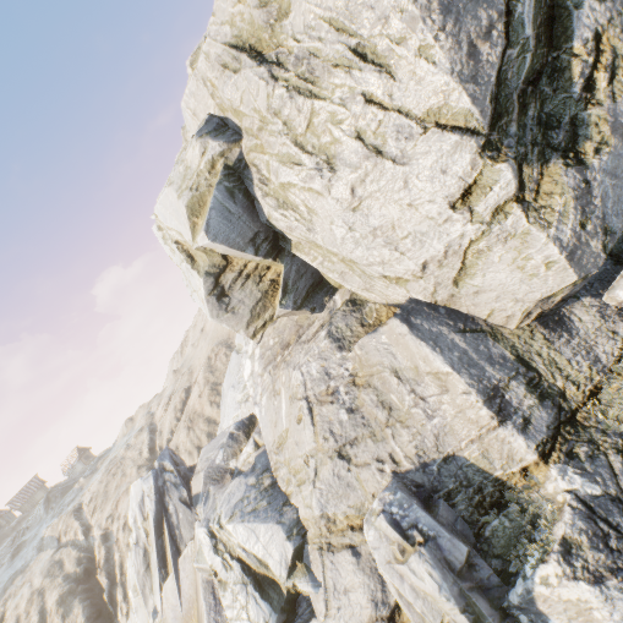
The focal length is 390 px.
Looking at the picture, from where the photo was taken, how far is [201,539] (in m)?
15.7

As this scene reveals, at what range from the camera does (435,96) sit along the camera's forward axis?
9.22 metres

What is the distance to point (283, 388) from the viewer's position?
645 inches

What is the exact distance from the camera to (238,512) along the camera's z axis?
15.4 meters

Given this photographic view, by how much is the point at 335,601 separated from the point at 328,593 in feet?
1.02

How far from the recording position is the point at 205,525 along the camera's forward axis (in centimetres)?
1582

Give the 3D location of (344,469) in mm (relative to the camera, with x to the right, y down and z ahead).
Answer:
(1035, 5202, 13397)

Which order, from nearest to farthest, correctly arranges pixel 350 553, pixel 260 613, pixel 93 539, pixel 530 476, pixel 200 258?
pixel 530 476 → pixel 350 553 → pixel 260 613 → pixel 200 258 → pixel 93 539

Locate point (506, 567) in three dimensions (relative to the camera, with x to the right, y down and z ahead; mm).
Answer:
(4750, 6285, 10413)

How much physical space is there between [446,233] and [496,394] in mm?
4538

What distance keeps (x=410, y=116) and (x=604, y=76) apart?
4228 mm

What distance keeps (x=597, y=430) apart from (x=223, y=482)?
14.6 m

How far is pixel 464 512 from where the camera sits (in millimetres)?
11168

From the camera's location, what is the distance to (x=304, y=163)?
12090mm

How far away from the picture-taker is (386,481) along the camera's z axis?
40.4 ft

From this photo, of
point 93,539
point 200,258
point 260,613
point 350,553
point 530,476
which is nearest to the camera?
point 530,476

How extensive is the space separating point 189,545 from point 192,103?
64.8 ft

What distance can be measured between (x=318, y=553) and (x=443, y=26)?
50.0ft

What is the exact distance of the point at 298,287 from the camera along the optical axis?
16034 mm

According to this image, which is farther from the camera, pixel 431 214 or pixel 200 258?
pixel 200 258

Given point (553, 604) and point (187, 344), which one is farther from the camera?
point (187, 344)

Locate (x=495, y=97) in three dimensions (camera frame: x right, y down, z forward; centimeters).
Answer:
(417, -494, 912)

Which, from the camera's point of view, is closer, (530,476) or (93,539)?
(530,476)
